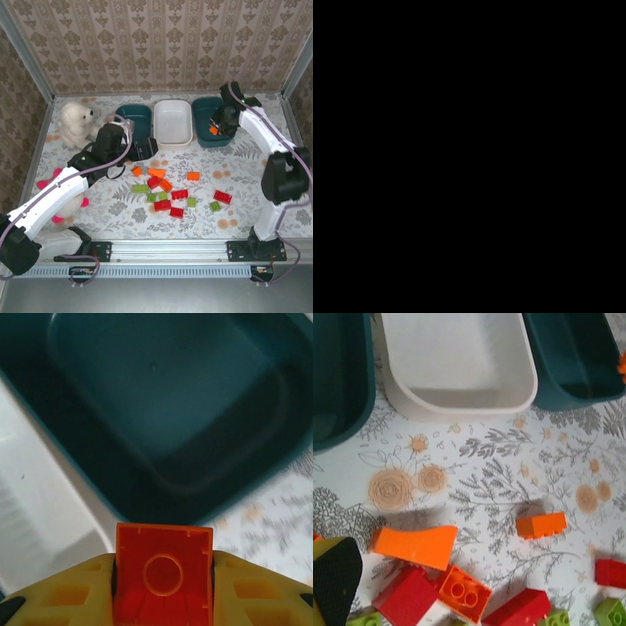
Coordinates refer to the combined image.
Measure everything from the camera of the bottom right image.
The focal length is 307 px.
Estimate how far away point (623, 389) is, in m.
0.43
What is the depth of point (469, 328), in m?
0.40
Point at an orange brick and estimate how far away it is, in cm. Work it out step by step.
Position in the image: (541, 524)
Endpoints: (516, 530), (566, 522)
Size in pixels = sqrt((566 - 516)^2 + (530 - 522)^2) = 51 px
True size ≈ 5.7 cm
Distance from the camera = focal length * true size / size in pixels = 307 * 5.7 / 51 = 34.3 cm
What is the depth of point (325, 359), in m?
0.29
